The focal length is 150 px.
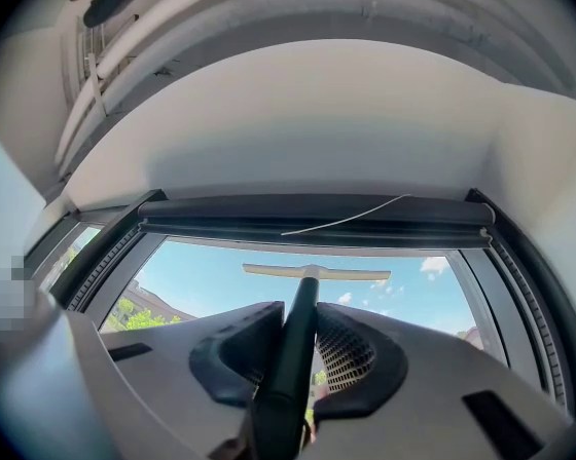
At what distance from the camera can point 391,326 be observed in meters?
0.063

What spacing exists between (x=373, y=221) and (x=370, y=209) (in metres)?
0.018

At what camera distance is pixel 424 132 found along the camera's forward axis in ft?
0.667

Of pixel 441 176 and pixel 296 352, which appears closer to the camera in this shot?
pixel 296 352

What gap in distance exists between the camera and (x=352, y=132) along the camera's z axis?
0.803 feet

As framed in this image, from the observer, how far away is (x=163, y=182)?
41.2cm

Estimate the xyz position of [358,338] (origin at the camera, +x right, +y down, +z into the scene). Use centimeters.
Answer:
(3.3, 5.2, 6.2)

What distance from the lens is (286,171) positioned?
1.070 ft

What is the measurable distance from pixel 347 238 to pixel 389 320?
160 mm

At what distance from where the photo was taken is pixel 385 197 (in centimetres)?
22.9

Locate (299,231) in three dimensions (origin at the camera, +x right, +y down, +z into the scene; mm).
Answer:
(17, 2, 231)

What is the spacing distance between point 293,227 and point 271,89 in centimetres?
25.0

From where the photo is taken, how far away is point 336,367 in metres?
0.076

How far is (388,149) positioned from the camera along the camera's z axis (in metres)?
0.246

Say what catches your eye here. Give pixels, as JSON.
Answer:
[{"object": "squeegee", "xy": [314, 272]}]

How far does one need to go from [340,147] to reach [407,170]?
6.07 inches

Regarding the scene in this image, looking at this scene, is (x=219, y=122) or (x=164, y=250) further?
(x=164, y=250)

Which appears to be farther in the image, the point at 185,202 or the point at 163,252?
the point at 163,252
